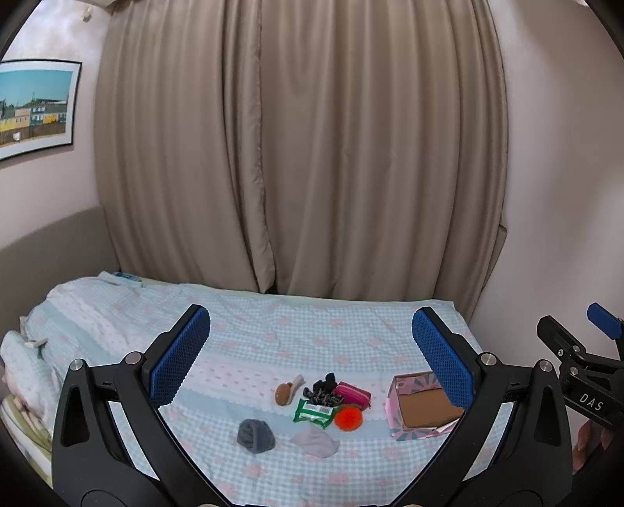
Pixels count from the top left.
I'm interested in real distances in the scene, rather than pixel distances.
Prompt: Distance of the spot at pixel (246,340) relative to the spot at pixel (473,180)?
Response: ~113.4 cm

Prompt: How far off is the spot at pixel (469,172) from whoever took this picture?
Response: ~86.8 cm

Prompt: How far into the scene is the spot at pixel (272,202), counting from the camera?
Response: ~101.6 cm

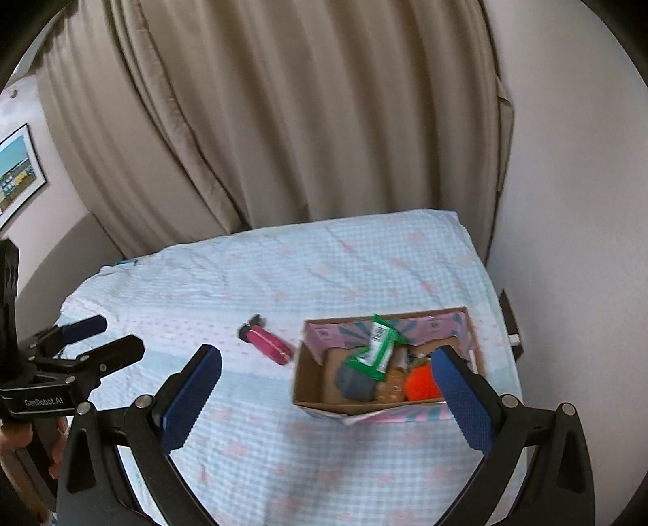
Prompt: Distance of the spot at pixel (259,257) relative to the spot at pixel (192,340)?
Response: ~34.5 cm

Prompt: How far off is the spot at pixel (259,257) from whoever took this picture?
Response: ~80.6 cm

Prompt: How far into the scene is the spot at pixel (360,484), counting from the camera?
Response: ~31.0 cm

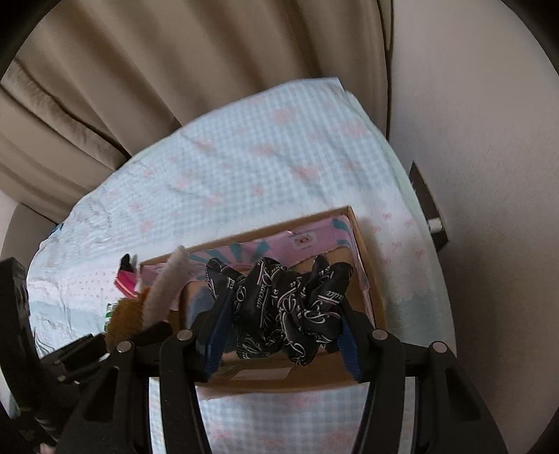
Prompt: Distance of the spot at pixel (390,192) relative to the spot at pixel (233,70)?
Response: ~53.9 cm

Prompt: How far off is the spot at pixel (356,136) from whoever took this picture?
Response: ~35.3 cm

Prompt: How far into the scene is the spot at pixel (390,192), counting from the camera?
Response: ~29.6 cm

